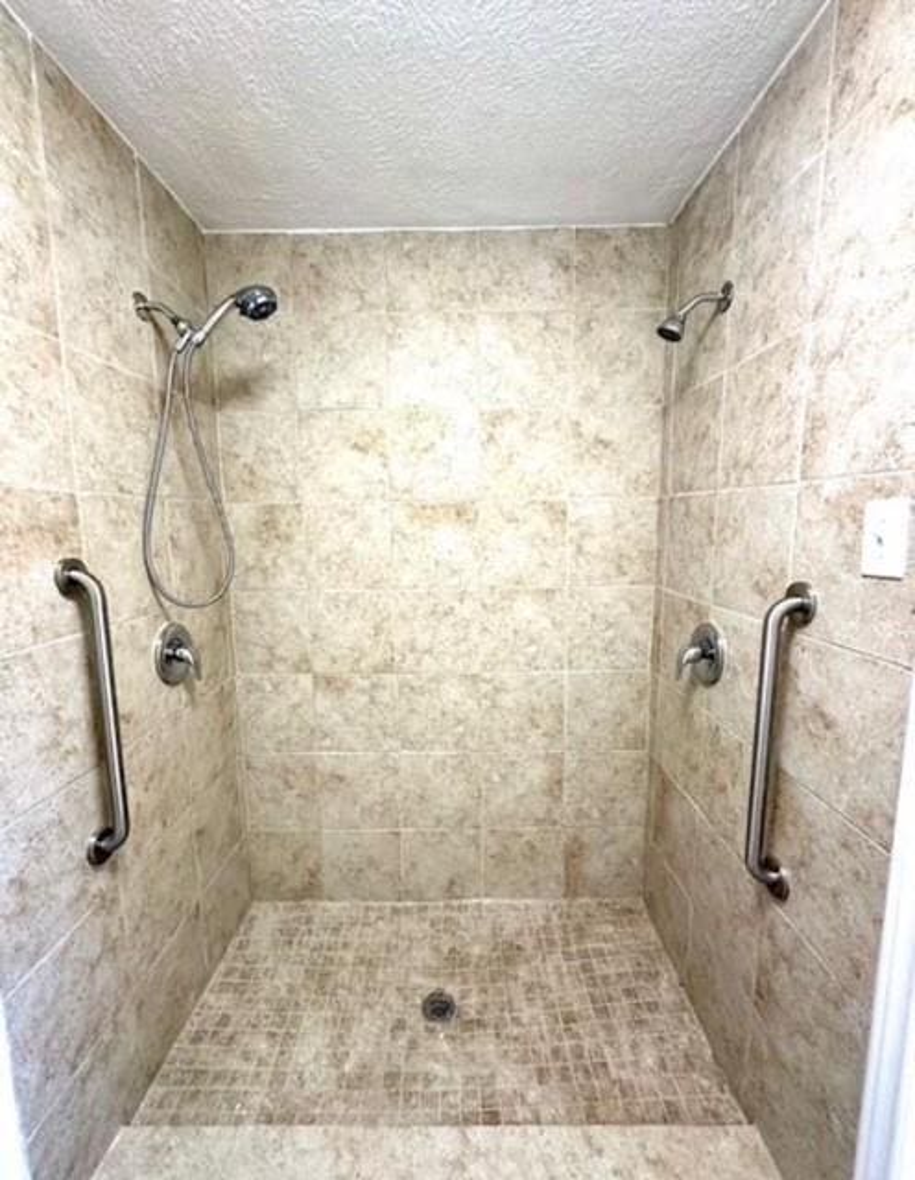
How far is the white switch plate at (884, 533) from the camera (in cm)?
72.0
